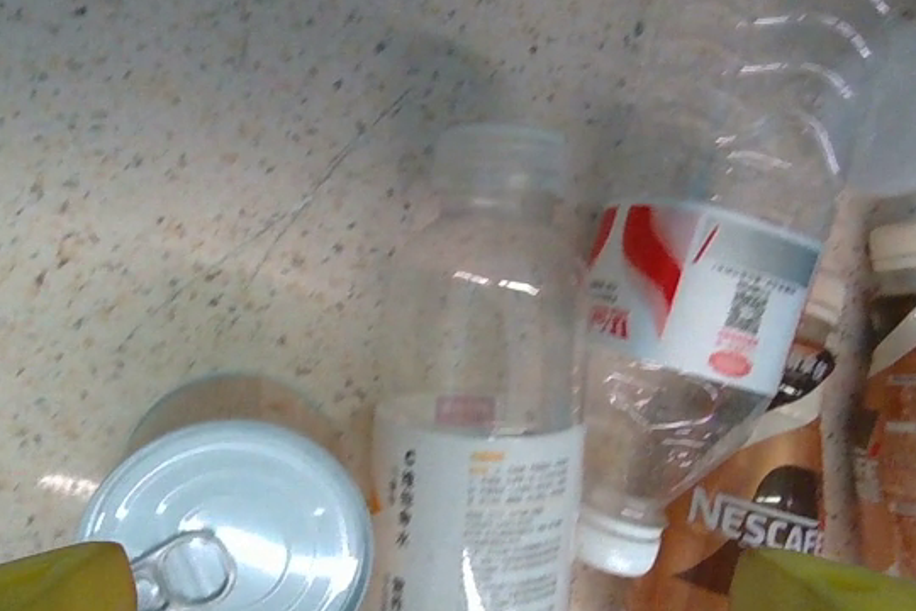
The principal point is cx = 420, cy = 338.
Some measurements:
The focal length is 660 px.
Query: Could you work out the 3D offset from the gripper's fingertips to the white label? Three numbers please, in centimeters, along the camera axes: x right, y down, z forward.
Result: (1.3, 2.7, 8.8)
Query: What is the vector from the point where the gripper's fingertips close together to the pale lid? Camera axes: x right, y down, z forward. Unit: centimeters.
Result: (-5.2, 2.1, 7.7)
Query: What would the camera-frame (x right, y down, z forward) coordinates of the red-labelled bottle be, in centimeters, if you shifted the origin to the gripper's fingertips?
Result: (8.3, -4.4, 9.8)
